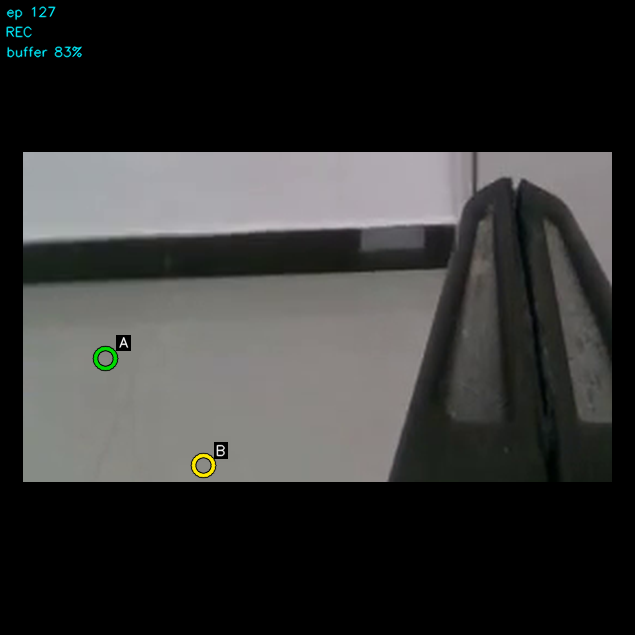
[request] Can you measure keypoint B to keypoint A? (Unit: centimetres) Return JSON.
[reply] {"result_cm": 22.9}
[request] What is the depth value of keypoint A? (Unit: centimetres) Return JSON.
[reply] {"result_cm": 102.5}
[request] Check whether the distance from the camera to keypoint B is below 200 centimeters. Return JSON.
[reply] {"result": true}
